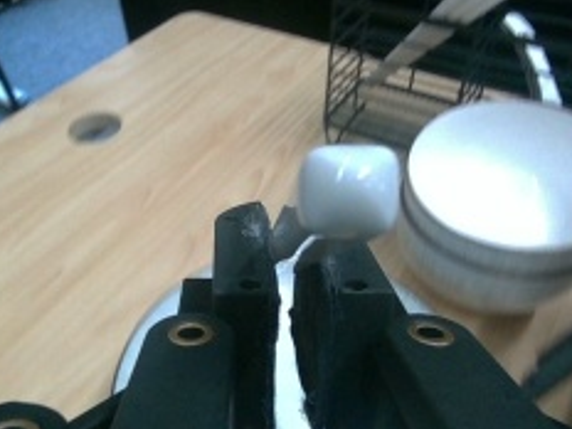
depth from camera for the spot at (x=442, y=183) 33.2 cm
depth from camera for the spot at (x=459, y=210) 32.8 cm
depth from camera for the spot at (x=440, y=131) 33.8 cm
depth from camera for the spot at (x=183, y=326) 7.2 cm
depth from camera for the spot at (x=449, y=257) 29.6 cm
